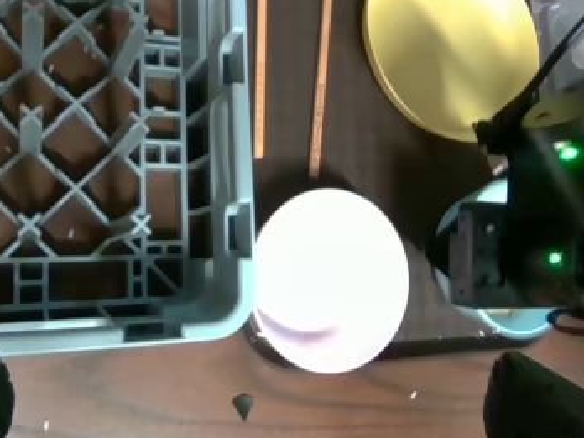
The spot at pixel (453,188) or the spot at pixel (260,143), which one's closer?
the spot at pixel (260,143)

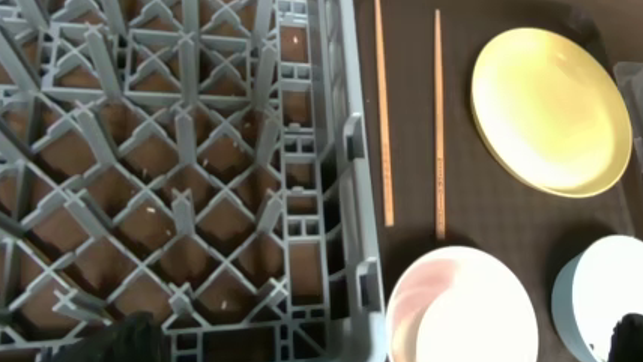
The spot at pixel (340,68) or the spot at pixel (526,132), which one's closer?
the spot at pixel (340,68)

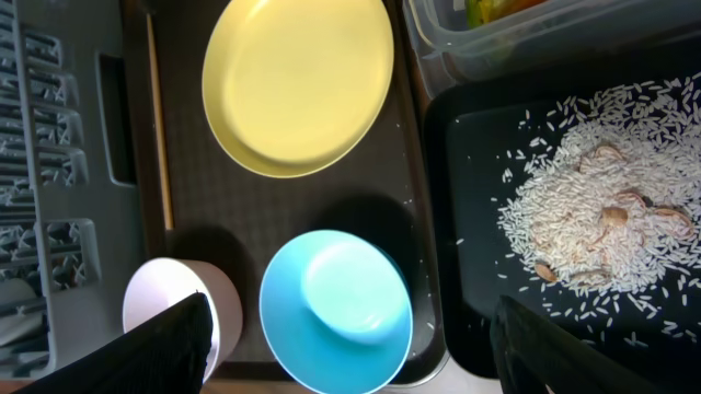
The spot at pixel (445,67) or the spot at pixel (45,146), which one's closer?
the spot at pixel (445,67)

